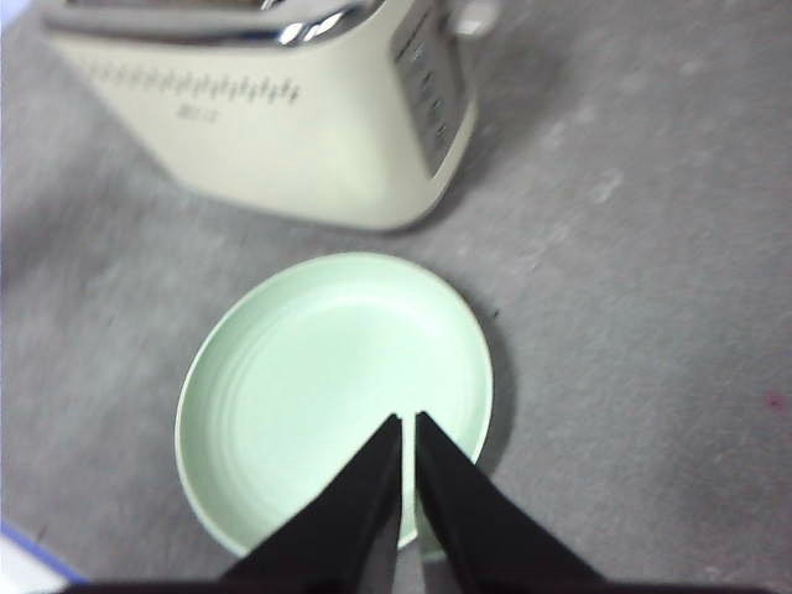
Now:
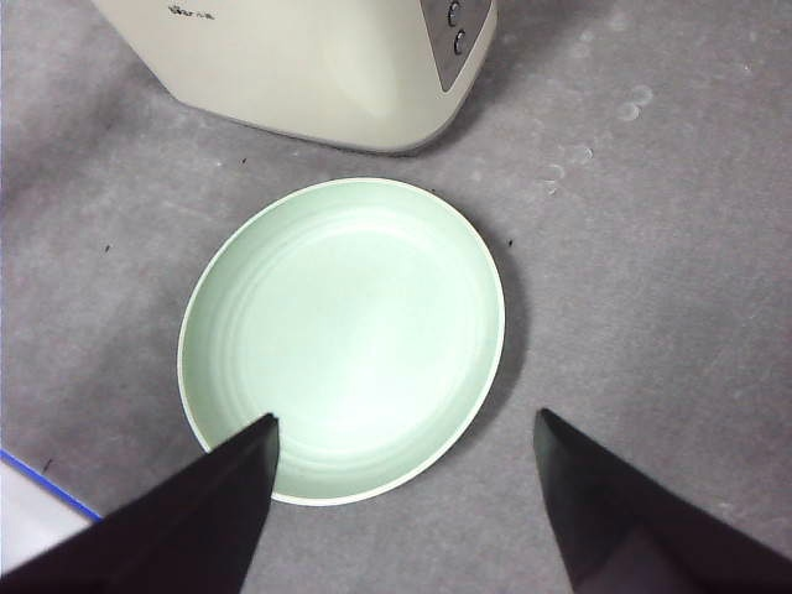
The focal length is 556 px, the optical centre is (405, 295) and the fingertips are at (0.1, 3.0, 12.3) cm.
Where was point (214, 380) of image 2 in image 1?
[211, 449]
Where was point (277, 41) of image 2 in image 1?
[278, 136]
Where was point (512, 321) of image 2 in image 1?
[500, 388]
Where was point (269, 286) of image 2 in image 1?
[266, 356]
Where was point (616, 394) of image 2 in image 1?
[602, 459]
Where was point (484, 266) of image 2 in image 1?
[472, 335]
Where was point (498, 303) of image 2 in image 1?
[485, 371]
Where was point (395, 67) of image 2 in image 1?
[384, 158]
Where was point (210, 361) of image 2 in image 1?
[207, 430]
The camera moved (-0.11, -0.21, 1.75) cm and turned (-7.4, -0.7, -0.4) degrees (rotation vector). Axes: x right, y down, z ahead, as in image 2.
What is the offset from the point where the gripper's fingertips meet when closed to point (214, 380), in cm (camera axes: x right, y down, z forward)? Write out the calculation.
Match in image 1: (211, 449)
Lens distortion: small
With the camera's turn undone = (211, 449) rotated by (7.4, 0.7, 0.4) degrees = (223, 372)
Disparity in x = 223 − 214 = 9 px, too small to triangulate
Estimated depth ≈ 34.3 cm
Right of the camera = (x − centre x) × depth ÷ focal length = (214 − 405) × 34.3 ÷ 556 = -11.8 cm
Down from the camera = (y − centre y) × depth ÷ focal length = (380 − 295) × 34.3 ÷ 556 = 5.2 cm
Offset = (right, down, depth) − fingertips = (-11.8, 5.2, 34.3) − (0.1, 3.0, 12.3) = (-11.9, 2.2, 22.0) cm
Would the fingertips close on that exact spot? no
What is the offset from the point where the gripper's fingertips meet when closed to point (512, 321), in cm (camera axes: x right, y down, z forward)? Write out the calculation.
Match in image 1: (500, 388)
Lens distortion: small
With the camera's turn undone = (500, 388) rotated by (7.4, 0.7, 0.4) degrees = (505, 316)
Disparity in x = 505 − 512 = -7 px, too small to triangulate
Estimated depth ≈ 32.6 cm
Right of the camera = (x − centre x) × depth ÷ focal length = (512 − 405) × 32.6 ÷ 556 = 6.3 cm
Down from the camera = (y − centre y) × depth ÷ focal length = (321 − 295) × 32.6 ÷ 556 = 1.5 cm
Offset = (right, down, depth) − fingertips = (6.3, 1.5, 32.6) − (0.1, 3.0, 12.3) = (6.2, -1.5, 20.3) cm
Would the fingertips close on that exact spot? no
